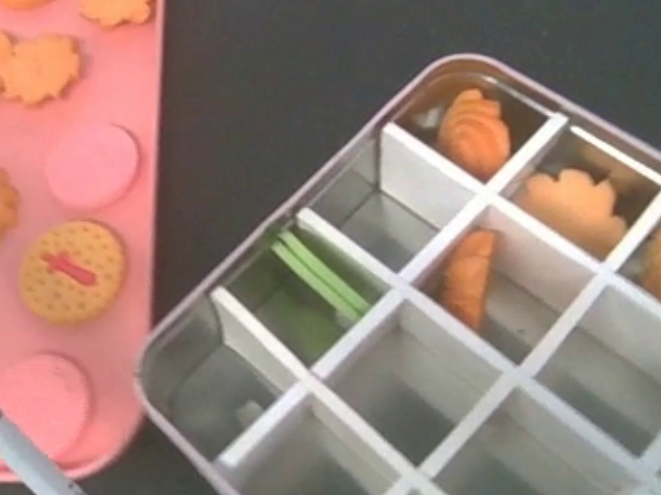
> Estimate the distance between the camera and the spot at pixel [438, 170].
Around 31.3 centimeters.
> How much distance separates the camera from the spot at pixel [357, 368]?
It's roughly 32.0 centimeters from the lens.
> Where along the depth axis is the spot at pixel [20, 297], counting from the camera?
About 35.0 centimeters from the camera.
